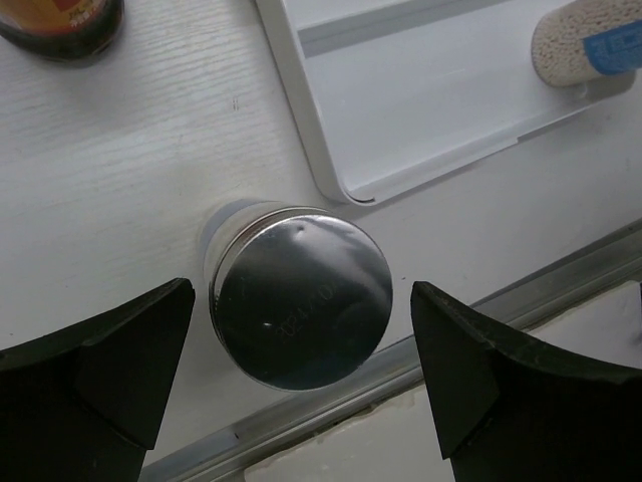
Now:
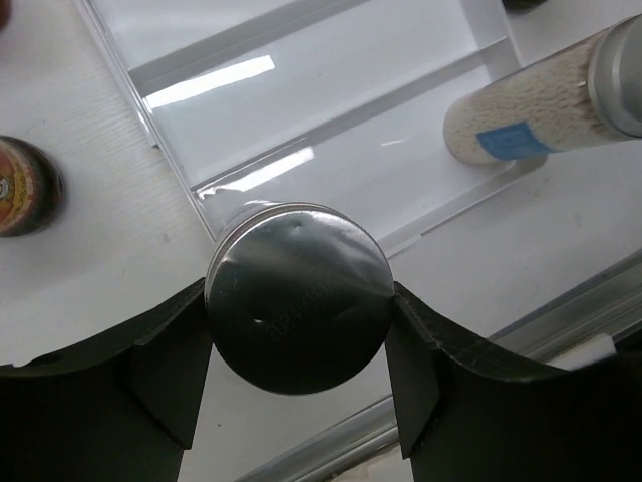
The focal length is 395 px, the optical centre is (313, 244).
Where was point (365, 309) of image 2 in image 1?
moved
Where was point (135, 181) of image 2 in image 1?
[208, 27]
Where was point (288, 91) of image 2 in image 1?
out of view
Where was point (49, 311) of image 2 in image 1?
[83, 173]
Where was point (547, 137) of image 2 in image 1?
out of view
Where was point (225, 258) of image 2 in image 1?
moved
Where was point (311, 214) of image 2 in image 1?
moved
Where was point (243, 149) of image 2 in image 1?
[337, 14]
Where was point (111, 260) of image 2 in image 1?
[168, 120]
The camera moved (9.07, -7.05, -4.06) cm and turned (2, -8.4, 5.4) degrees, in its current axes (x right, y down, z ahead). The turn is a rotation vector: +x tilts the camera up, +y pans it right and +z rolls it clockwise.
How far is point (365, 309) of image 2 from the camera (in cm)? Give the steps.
Same point in image 1: it moved, so can't triangulate
Estimated depth ≈ 12.5 cm
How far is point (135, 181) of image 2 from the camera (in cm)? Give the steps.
Same point in image 1: (208, 27)
Lens distortion: small
Corrected for the turn = (208, 27) rotated by (-2, 8.4, -5.4) degrees = (251, 58)
Parallax in y = 58 - 181 = -123 px
Pixels from centre = 58 - 244 = -186 px
Depth = (focal length * move down - pixels from centre * move ahead) / parallax = (395 * (-7.05) - (-186) * (-4.06)) / (-123) = (-2784.75 - 755.16) / (-123) = -3539.91 / (-123) = 28.8 cm
